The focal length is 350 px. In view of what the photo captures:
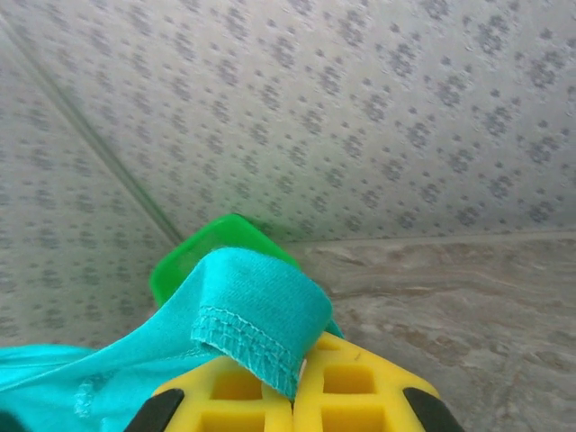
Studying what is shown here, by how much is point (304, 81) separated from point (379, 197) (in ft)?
0.895

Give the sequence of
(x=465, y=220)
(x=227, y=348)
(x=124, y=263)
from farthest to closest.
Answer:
(x=124, y=263)
(x=465, y=220)
(x=227, y=348)

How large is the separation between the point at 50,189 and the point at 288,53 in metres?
0.598

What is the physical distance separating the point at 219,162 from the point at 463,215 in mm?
520

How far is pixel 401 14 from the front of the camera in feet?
1.557

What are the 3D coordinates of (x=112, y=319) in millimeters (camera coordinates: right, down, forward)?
(-441, 255, 868)

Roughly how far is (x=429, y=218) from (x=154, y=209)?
0.715 meters

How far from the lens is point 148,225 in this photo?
98.3 centimetres

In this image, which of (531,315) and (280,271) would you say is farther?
(531,315)

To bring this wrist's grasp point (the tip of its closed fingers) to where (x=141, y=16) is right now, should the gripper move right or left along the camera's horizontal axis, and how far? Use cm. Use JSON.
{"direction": "left", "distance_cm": 25.6}

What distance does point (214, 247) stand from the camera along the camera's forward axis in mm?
916

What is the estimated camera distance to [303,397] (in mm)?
61

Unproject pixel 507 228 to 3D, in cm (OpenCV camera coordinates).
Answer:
(41.0, 2.2, 65.5)

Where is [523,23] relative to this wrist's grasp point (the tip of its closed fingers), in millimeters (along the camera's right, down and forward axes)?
(294, -278, 346)

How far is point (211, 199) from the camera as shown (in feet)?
2.921

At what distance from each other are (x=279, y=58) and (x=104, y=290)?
683 millimetres

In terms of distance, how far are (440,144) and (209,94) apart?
0.430 metres

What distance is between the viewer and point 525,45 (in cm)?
45.4

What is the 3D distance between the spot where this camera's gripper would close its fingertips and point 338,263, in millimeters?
682

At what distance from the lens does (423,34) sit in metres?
0.483

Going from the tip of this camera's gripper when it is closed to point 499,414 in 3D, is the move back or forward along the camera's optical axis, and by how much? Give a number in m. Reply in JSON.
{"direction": "forward", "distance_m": 0.360}

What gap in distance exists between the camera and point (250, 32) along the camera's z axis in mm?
560

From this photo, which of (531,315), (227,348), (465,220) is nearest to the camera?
(227,348)

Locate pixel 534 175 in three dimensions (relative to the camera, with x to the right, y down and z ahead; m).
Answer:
(0.403, -0.067, 0.572)

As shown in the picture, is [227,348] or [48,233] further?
[48,233]

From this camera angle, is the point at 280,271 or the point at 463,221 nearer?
the point at 280,271

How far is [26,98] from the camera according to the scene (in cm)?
73.7
